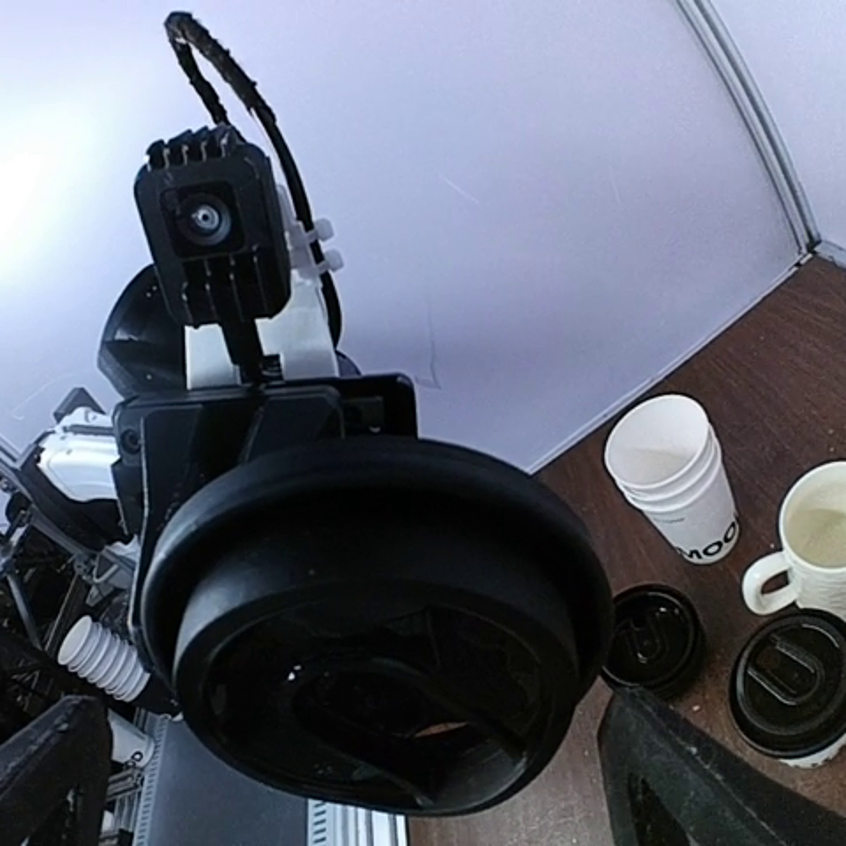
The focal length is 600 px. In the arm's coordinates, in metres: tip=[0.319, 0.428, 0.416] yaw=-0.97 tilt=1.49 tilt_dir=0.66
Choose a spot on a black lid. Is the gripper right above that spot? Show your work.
Black lid: pixel (658, 630)
Where the gripper would land: (412, 768)
Gap right in the image ≈ 0.021 m
Gap up in the image ≈ 0.213 m
Image right, in the arm's axes = (cos(yaw), sin(yaw)) = (cos(-0.97), sin(-0.97)) = (0.565, -0.825)
Image up, in the arm's axes = (-sin(yaw), cos(yaw)) = (0.825, 0.565)
Move = gap right × image right + gap up × image up = 0.021 × (0.565, -0.825) + 0.213 × (0.825, 0.565) = (0.188, 0.103) m
New position = tip + move = (0.319, 0.428) + (0.188, 0.103) = (0.507, 0.531) m
Distance to move = √(0.188² + 0.103²) = 0.214 m
Lined up (within 0.02 m)? 0.214 ≥ 0.02, so no
